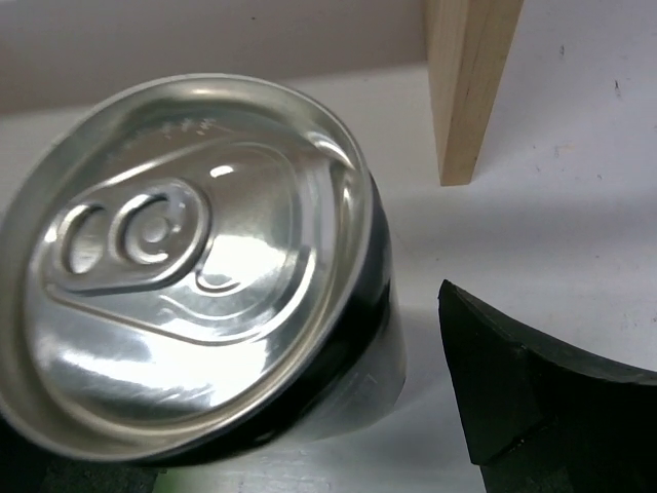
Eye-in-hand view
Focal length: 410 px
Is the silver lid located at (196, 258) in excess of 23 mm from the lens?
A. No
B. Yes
B.
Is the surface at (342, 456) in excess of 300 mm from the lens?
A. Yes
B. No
B.
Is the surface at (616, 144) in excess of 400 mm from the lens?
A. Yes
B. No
B.
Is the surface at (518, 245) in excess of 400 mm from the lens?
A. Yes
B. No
B.
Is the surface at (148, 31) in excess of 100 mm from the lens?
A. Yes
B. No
A.
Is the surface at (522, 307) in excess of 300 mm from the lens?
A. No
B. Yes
A.
